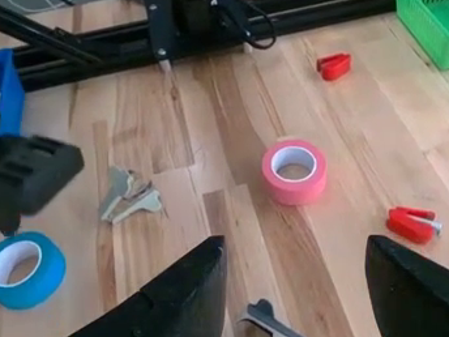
Operator: Once the photo is flipped top to bottom, which side of the frame holds the blue tape roll at (21,295), left or right?
Robot: left
Operator: Is it wrong to say the blue tape roll at (21,295) isn't to the right of the pink tape roll at (290,191)?
Robot: no
